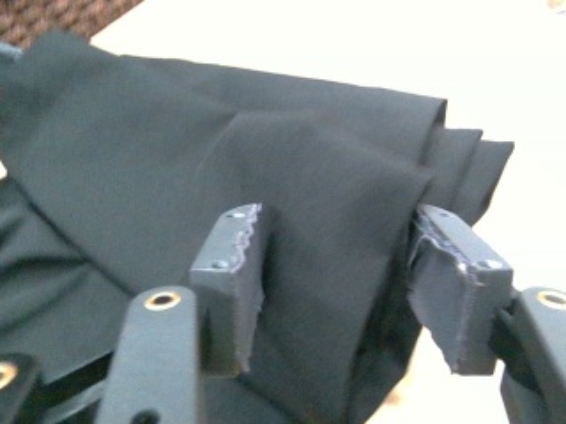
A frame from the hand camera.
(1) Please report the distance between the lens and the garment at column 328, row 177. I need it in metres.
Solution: 0.106m
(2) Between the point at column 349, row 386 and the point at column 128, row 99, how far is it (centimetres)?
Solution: 15.9cm
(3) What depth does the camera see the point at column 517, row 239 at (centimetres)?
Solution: 13.8cm
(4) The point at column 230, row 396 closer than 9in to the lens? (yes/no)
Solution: yes
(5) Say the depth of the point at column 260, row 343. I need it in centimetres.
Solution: 11.5cm
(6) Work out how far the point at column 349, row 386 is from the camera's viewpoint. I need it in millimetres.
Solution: 101mm
